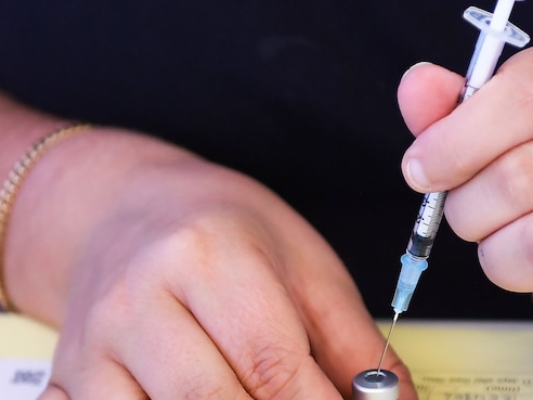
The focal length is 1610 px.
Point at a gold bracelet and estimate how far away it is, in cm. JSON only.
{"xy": [8, 207], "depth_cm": 61.9}
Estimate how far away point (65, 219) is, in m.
0.59
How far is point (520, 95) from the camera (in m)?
0.45
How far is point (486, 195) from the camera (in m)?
0.47
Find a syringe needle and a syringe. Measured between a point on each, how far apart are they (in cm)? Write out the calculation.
Syringe needle: at (388, 342), depth ≈ 53.0 cm
Syringe: at (471, 86), depth ≈ 46.0 cm
Difference across the image ≈ 8.1 cm
Depth difference = 53.0 − 46.0 = 7.0 cm
Total distance = √(difference across the image² + depth difference²) = √(8.1² + 7.0²) = 10.7 cm
